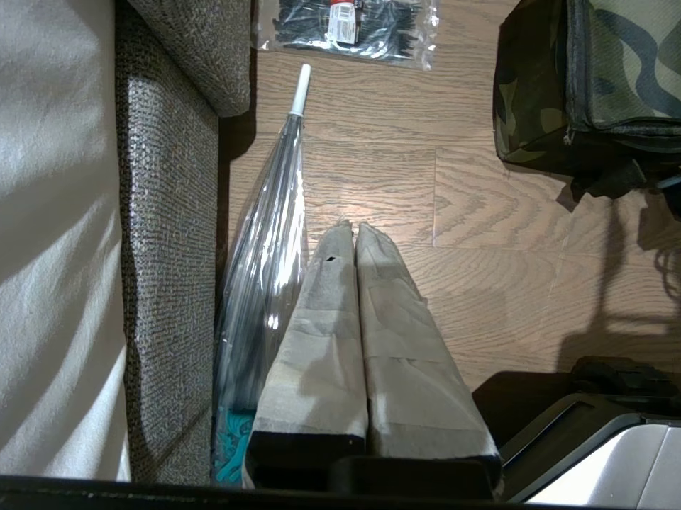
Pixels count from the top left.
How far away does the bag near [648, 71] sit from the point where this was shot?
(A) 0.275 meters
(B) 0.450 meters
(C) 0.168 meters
(B)
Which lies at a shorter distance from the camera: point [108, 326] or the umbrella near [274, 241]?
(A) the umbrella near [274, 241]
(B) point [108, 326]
(B)
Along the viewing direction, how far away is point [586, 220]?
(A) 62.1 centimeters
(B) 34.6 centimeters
(A)
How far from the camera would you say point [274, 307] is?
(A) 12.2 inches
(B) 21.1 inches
(B)
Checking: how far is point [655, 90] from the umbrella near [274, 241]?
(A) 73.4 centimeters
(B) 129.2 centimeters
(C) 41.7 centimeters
(C)
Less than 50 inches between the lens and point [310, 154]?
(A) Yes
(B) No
(A)
